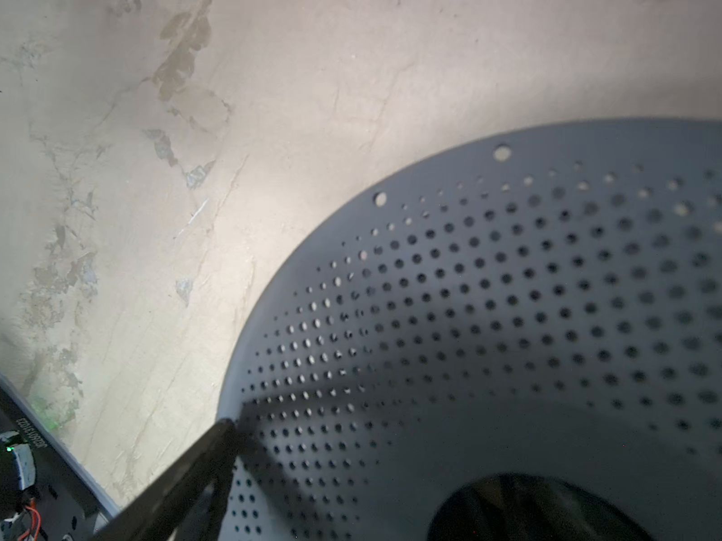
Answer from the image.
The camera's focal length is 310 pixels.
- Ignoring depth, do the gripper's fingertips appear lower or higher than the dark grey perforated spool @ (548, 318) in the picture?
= lower
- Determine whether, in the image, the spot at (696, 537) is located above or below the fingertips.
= below
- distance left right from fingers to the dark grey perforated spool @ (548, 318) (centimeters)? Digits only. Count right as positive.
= 3.8
